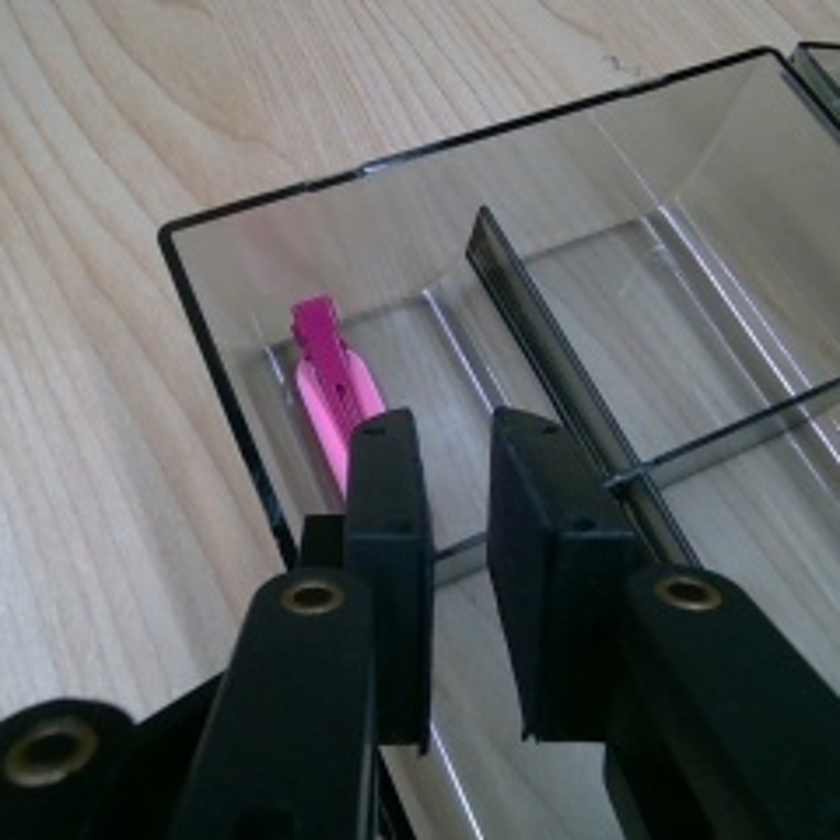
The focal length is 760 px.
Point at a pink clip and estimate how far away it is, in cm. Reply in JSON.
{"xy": [334, 379], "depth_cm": 15.1}
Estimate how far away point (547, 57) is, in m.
0.205
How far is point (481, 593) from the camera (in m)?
0.145
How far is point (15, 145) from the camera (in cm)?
18.1
